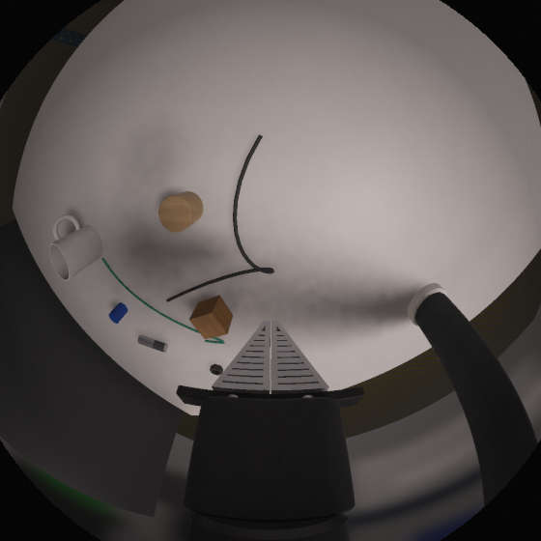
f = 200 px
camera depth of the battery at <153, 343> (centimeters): 36
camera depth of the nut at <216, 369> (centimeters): 39
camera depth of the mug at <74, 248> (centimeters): 21
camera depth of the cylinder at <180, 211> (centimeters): 20
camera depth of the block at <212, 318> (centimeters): 27
